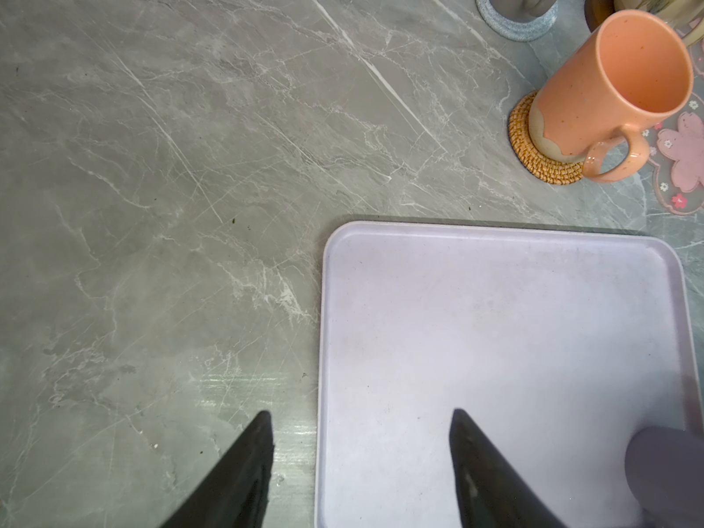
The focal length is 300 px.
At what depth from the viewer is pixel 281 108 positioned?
0.993 ft

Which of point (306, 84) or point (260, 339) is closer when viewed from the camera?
point (260, 339)

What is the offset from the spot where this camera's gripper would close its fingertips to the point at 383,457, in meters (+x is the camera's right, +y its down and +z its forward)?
(0.025, 0.111, 0.167)

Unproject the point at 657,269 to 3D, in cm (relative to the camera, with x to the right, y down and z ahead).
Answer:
(33.5, 0.6, 31.0)

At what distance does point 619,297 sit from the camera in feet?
0.991

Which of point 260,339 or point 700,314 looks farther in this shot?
point 700,314

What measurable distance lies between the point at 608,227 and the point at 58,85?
22.62 inches

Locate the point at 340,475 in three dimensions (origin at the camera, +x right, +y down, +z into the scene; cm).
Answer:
(-0.9, 17.1, 25.8)

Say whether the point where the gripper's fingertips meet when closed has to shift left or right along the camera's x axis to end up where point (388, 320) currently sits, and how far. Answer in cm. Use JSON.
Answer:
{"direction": "right", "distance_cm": 3.1}

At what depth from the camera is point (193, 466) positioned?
0.253 m

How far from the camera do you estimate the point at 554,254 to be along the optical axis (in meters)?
0.302

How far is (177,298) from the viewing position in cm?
27.1

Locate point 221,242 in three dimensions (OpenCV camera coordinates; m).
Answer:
(-0.121, -0.019, 0.280)

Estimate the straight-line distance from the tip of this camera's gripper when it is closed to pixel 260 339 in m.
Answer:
0.196

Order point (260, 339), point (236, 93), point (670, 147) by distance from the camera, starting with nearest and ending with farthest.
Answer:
point (260, 339) → point (236, 93) → point (670, 147)

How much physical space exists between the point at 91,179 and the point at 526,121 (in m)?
0.439

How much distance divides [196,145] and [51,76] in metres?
0.146

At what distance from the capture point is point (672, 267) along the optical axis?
0.304 m

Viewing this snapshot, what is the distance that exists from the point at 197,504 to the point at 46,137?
0.364 meters

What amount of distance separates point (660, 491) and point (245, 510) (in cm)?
36.1

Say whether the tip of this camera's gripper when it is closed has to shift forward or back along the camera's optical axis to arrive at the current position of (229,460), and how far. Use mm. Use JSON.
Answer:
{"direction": "back", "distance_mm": 21}

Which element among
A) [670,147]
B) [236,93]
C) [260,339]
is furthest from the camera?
[670,147]

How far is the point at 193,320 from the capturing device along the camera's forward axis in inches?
10.59

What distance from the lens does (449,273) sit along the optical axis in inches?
11.43

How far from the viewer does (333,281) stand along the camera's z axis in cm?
28.0

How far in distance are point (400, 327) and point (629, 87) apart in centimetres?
30.6

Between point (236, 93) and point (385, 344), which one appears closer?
point (385, 344)
